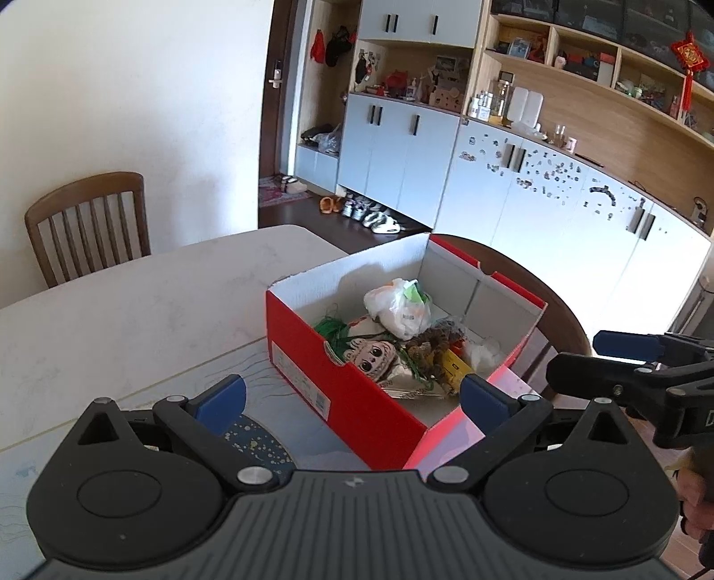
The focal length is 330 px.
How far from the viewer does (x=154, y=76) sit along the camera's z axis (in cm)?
78.9

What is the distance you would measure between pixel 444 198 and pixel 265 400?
1.991 m

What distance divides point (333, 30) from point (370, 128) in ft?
4.132

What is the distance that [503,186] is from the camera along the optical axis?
1729mm

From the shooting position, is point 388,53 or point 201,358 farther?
point 388,53

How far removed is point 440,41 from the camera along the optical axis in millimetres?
1595

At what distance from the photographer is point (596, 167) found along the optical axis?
1284mm

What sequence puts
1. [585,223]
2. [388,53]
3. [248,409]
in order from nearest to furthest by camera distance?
[248,409]
[585,223]
[388,53]

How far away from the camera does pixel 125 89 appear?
0.745m

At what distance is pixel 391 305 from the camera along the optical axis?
0.368 metres

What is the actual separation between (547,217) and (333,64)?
7.724 ft

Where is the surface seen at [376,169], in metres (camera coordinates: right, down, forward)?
(0.178, -0.951, 2.371)

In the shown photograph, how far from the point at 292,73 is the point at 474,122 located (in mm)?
1802

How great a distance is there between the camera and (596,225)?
1.397 m

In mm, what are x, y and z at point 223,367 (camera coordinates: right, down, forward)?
(-154, 85, 372)

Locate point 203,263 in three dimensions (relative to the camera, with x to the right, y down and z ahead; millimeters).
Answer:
(-260, -58, 539)

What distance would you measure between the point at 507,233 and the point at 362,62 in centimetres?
171.6

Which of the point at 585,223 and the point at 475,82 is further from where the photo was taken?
the point at 475,82

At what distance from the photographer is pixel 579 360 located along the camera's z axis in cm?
13.0

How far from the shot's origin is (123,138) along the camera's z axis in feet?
2.773

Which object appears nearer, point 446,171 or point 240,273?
point 240,273

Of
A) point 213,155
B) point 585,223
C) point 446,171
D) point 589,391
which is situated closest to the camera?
point 589,391

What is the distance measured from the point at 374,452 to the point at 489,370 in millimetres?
206
